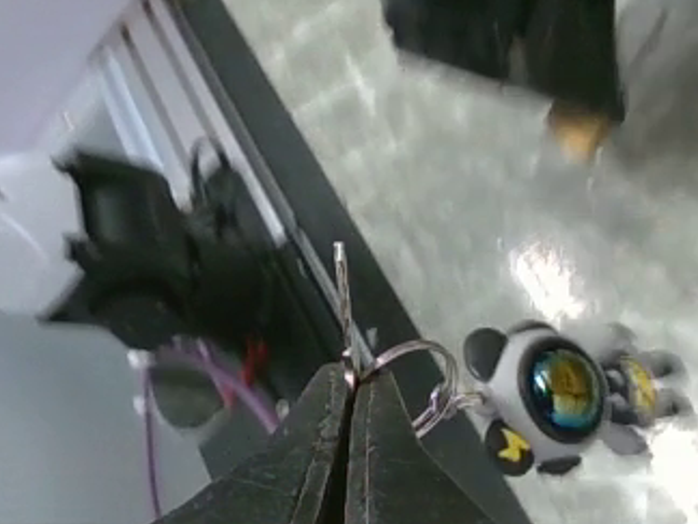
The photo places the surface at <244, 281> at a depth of 496 mm.
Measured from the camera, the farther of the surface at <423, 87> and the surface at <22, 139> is the surface at <22, 139>.
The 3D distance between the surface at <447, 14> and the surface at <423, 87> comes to 173 mm.
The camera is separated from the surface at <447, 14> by 315 mm.
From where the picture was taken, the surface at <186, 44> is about 644 mm away.
